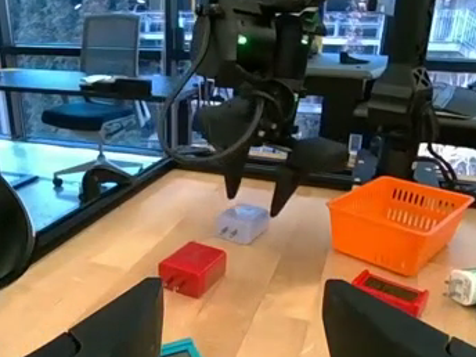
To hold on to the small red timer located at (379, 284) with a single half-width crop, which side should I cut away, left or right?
Left.
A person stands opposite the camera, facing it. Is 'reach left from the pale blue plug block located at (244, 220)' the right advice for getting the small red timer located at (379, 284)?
Yes.
